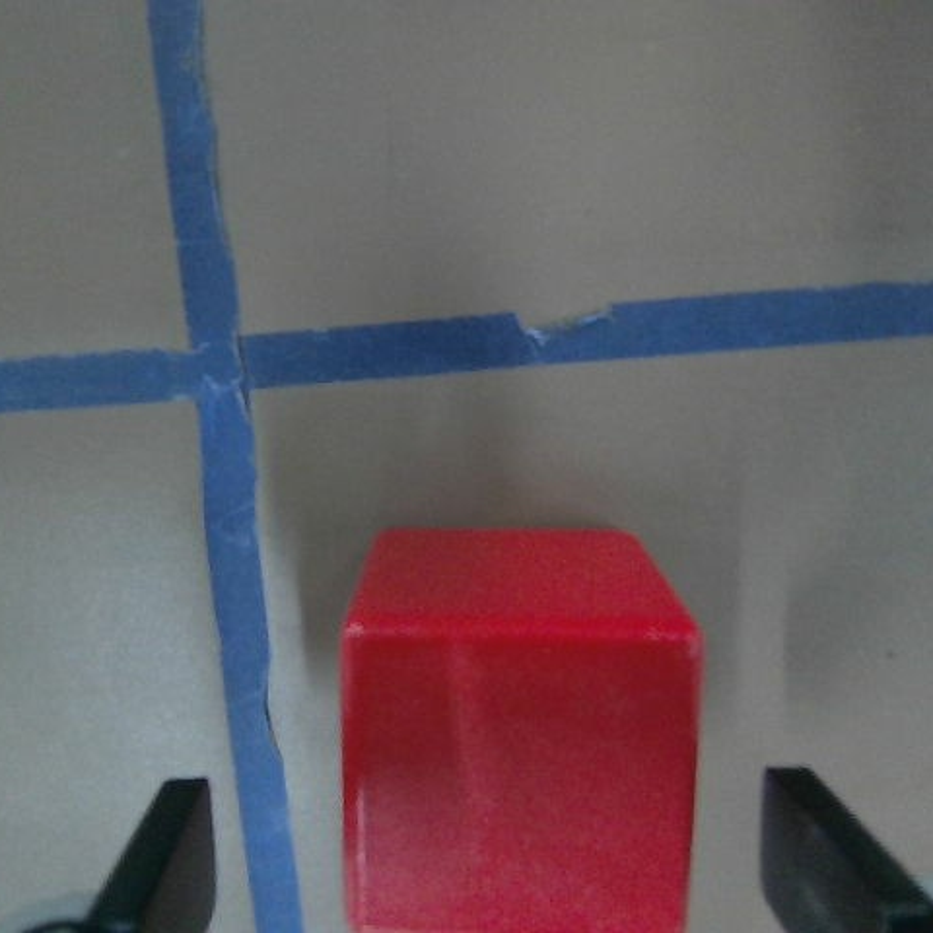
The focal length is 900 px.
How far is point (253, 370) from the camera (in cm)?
16.4
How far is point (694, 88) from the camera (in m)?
0.151
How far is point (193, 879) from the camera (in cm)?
13.4
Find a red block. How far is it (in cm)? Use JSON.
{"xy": [519, 665], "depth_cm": 12.1}
